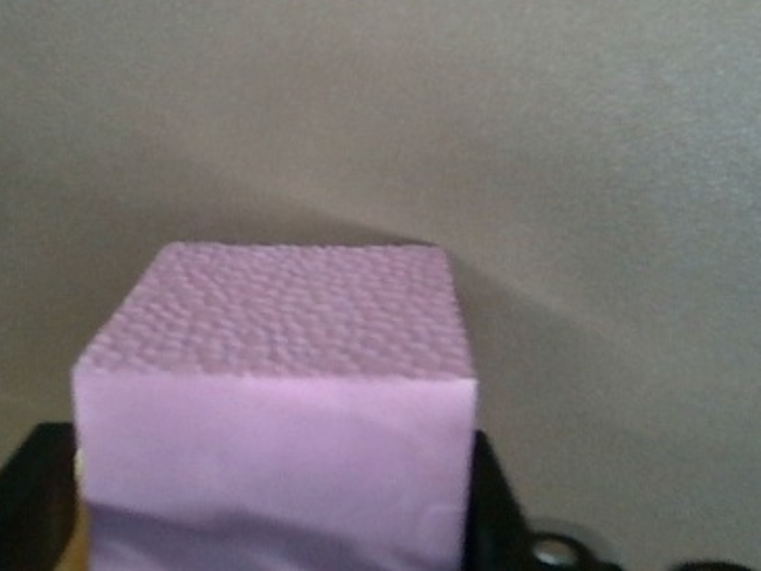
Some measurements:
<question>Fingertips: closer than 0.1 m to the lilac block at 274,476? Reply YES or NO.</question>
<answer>YES</answer>
